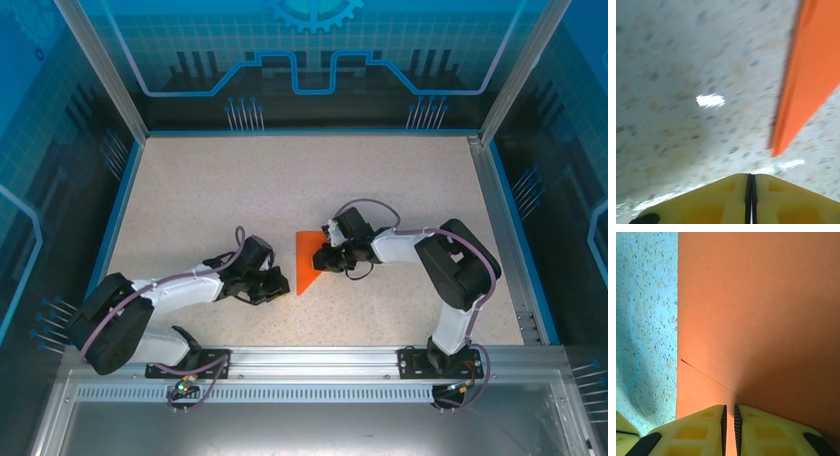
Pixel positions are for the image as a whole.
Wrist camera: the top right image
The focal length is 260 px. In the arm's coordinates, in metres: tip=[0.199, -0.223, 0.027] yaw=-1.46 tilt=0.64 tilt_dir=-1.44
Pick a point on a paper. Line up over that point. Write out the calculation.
Paper: pixel (836, 29)
Going straight down, the gripper lands at: (722, 155)
Gap right in the image ~ 0.060 m
Gap up in the image ~ 0.043 m
Image right, in the arm's axes = (cos(yaw), sin(yaw)) = (cos(-1.46), sin(-1.46)) = (0.111, -0.994)
Image up, in the arm's axes = (-sin(yaw), cos(yaw)) = (0.994, 0.111)
Move = gap right * image right + gap up * image up = 0.060 * (0.111, -0.994) + 0.043 * (0.994, 0.111) = (0.049, -0.055) m
Goal = tip + move = (0.199, -0.223) + (0.049, -0.055) = (0.248, -0.278) m
Length of the move = sqrt(0.049**2 + (-0.055)**2) = 0.074 m
Lined up to begin with (within 0.02 m)? 0.074 >= 0.02, so no
